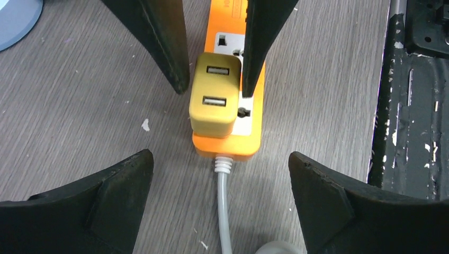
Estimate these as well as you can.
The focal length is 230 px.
Q: With y measured upward from the image's bottom edge, is the y of the orange power strip less than the y of the yellow plug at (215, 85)?
A) yes
B) no
A: A
Q: In top-left-origin pixel coordinates, is the y of the orange power strip minus the y of the yellow plug positive or negative?
A) positive
B) negative
A: A
